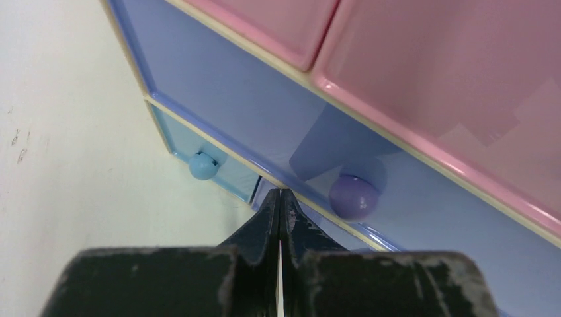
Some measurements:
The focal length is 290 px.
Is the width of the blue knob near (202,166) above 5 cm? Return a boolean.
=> False
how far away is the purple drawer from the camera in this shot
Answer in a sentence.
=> The camera is 10.8 cm from the purple drawer.
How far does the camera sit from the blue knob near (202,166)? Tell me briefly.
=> Roughly 18.5 cm.
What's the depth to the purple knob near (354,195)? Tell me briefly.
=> Approximately 11.5 cm.
